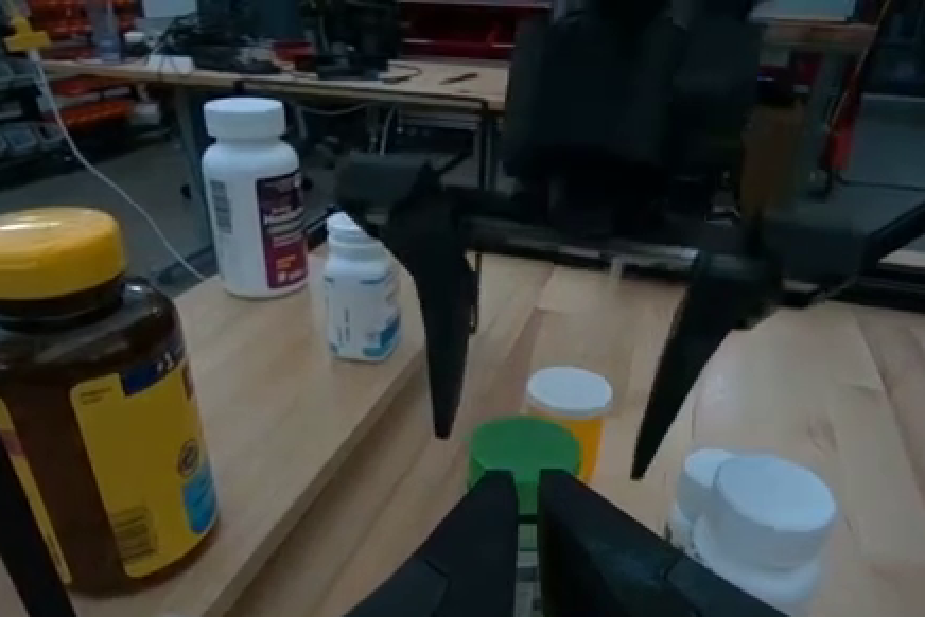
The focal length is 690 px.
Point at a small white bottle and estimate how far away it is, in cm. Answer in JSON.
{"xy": [363, 314], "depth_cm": 41.2}
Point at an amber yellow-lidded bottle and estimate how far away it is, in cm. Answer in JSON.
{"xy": [71, 342], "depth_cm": 21.9}
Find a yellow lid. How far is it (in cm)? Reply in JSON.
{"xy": [41, 253], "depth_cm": 20.8}
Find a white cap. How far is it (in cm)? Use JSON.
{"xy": [773, 512], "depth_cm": 24.7}
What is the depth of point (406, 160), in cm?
24.3
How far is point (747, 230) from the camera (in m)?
0.225
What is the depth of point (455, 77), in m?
2.049
